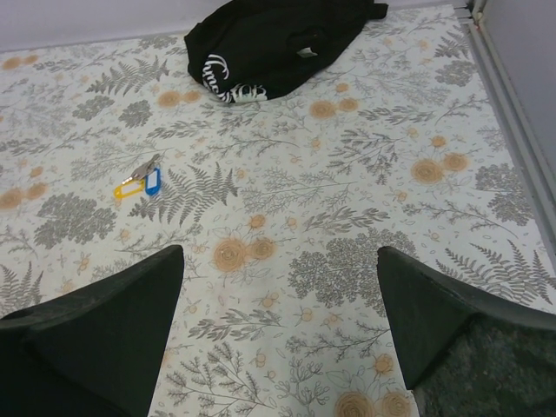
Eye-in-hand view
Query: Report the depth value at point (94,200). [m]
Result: 0.491 m
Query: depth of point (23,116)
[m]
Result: 0.598 m
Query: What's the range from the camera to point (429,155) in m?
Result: 0.460 m
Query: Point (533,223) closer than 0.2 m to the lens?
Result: no
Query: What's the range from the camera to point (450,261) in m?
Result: 0.389 m
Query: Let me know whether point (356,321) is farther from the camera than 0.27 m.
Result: yes
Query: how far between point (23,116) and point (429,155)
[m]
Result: 0.681 m
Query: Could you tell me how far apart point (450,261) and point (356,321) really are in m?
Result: 0.130 m
